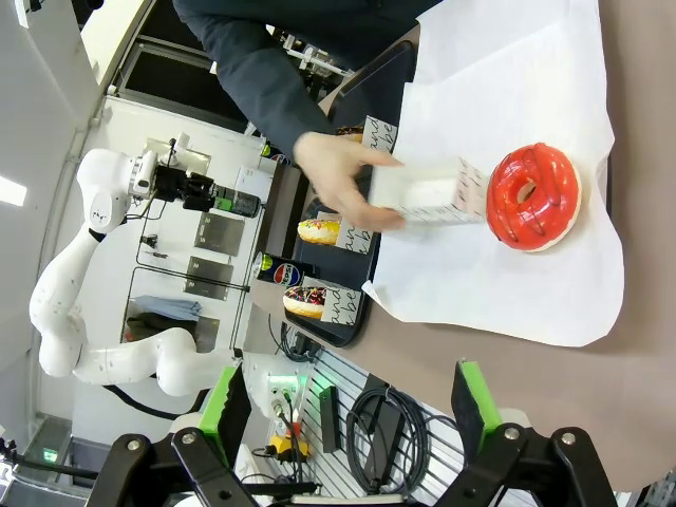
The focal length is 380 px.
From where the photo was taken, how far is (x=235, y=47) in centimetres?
58.1

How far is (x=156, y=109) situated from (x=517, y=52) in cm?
421.3

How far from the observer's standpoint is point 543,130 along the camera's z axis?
30.5 cm

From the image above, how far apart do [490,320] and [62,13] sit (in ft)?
9.179

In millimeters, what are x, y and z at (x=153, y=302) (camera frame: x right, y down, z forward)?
(-2019, 453, 3825)

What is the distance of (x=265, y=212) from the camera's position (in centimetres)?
115.1

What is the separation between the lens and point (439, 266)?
0.400 meters

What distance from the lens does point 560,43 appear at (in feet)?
0.954

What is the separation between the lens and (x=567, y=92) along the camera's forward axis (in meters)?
0.281

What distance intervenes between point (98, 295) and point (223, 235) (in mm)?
1569

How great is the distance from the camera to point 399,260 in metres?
0.451

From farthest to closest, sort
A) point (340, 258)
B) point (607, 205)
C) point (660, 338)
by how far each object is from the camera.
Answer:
point (340, 258)
point (607, 205)
point (660, 338)

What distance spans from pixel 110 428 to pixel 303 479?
13.119 ft

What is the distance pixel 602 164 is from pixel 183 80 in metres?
4.459

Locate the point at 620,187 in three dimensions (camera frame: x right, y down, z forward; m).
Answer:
(0.225, -0.059, 0.242)

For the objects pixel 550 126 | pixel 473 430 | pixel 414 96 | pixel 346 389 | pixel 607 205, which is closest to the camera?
pixel 473 430

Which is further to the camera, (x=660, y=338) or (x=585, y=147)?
(x=585, y=147)

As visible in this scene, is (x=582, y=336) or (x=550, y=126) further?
(x=550, y=126)

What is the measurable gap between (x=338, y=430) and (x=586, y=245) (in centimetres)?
70.6

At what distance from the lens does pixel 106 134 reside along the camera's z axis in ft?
11.272

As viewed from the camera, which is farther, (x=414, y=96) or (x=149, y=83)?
(x=149, y=83)

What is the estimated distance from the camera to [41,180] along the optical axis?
251.0 centimetres

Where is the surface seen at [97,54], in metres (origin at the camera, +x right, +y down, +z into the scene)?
(-2.380, -2.041, 2.842)
